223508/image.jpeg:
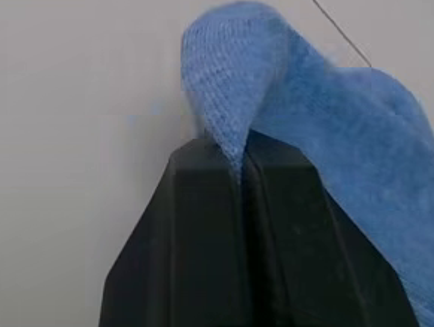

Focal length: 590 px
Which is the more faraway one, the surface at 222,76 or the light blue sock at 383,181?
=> light blue sock at 383,181
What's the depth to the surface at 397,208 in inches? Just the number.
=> 5.1
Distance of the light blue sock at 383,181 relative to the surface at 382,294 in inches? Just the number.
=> 2.7
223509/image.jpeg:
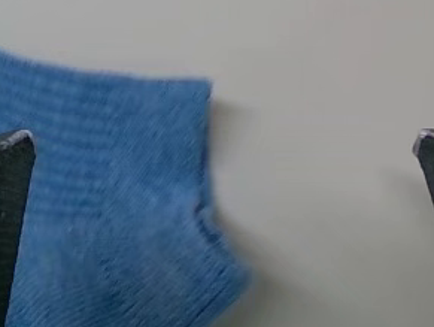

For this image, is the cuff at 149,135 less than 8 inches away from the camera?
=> Yes
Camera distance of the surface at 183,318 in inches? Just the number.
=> 4.8
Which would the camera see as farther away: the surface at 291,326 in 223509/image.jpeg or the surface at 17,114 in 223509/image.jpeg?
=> surface at 17,114 in 223509/image.jpeg
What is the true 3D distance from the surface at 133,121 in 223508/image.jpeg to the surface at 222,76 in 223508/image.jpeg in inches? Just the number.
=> 2.4
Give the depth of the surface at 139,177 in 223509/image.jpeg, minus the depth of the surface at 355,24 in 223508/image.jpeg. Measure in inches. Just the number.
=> -4.1
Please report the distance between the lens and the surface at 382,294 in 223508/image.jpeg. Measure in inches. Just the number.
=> 2.6
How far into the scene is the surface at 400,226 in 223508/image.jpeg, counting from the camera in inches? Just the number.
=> 5.1
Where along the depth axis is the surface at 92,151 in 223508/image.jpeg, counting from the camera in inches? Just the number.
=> 5.6
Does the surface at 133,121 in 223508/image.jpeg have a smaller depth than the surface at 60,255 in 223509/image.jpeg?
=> No
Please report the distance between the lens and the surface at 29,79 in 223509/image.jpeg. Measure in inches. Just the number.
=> 6.0
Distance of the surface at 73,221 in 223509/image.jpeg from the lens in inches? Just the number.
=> 5.3
